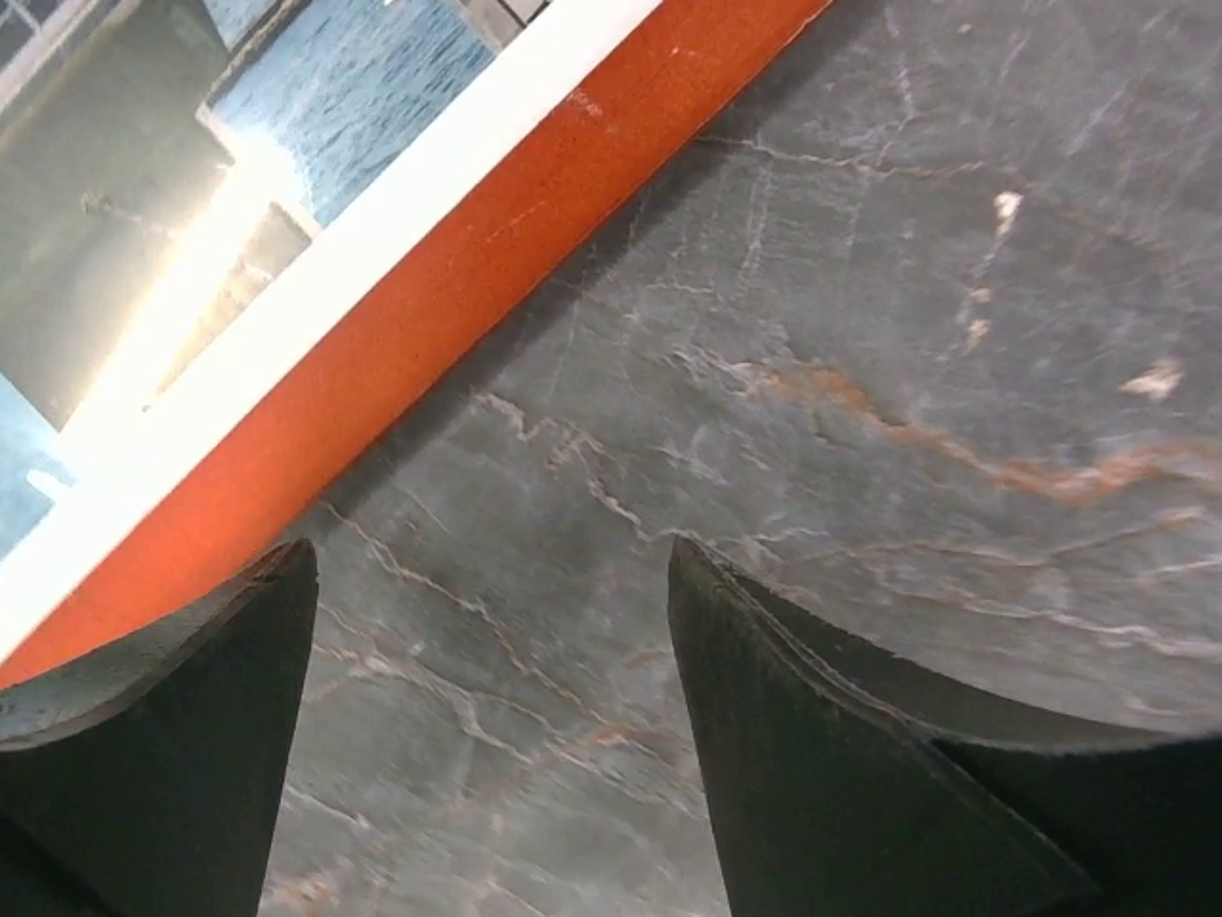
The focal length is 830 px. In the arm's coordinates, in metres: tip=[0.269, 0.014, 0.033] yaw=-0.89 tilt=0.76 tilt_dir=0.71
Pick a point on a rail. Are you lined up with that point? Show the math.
Rail: pixel (455, 287)
Where the gripper would land if lowered straight down: (494, 525)
Error right in the image ≈ -0.007 m
Error up in the image ≈ 0.049 m
Image right, in the arm's axes = (cos(yaw), sin(yaw)) = (cos(-0.89), sin(-0.89)) = (0.629, -0.777)
Image up, in the arm's axes = (-sin(yaw), cos(yaw)) = (0.777, 0.629)
Move = error right * image right + error up * image up = -0.007 * (0.629, -0.777) + 0.049 * (0.777, 0.629) = (0.034, 0.036) m
Goal = tip + move = (0.269, 0.014) + (0.034, 0.036) = (0.303, 0.050) m
Length of the move = sqrt(0.034^2 + 0.036^2) = 0.050 m
Lined up (within 0.02 m)? 0.050 >= 0.02, so no
